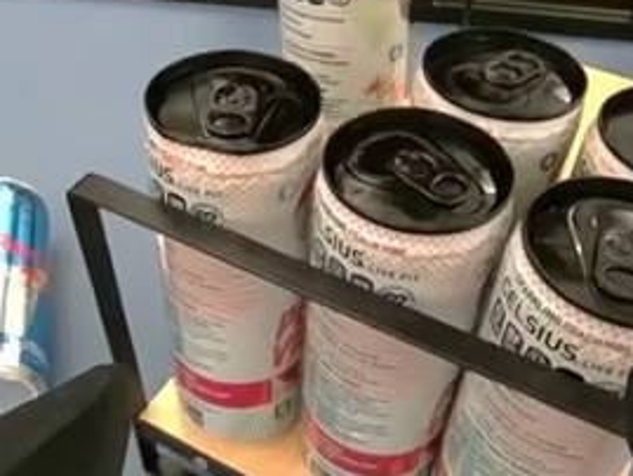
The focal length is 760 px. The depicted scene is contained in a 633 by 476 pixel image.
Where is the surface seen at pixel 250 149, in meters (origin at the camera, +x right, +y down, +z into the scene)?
(-0.019, -0.025, 0.217)

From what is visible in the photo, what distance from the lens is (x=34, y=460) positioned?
7.5cm

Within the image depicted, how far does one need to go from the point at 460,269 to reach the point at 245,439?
144mm

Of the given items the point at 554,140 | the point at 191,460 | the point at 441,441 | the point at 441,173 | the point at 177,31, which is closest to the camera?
the point at 441,173

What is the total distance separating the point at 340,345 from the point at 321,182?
0.053 meters

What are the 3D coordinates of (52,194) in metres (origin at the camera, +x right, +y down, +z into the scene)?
(-0.173, -0.028, 0.499)

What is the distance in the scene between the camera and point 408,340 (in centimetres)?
19.9

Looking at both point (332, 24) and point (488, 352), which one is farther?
point (332, 24)

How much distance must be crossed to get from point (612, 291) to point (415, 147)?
0.224ft

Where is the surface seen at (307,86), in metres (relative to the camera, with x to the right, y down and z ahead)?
(-0.003, -0.047, 0.239)

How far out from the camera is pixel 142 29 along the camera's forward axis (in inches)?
26.14

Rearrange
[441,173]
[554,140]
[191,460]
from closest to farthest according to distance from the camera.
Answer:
[441,173] < [554,140] < [191,460]

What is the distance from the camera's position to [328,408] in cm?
26.0

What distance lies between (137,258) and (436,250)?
0.985 feet

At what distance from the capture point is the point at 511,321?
199 mm

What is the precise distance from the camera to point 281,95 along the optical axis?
23.7 centimetres

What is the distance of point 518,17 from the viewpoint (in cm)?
68.4

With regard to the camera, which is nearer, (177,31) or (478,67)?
(478,67)

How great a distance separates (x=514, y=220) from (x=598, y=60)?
47.5 cm

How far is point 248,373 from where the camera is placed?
27.9 centimetres

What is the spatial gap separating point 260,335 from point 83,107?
36.9 centimetres

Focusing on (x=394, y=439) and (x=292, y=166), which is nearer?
(x=292, y=166)

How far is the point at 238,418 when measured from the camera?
0.298 meters
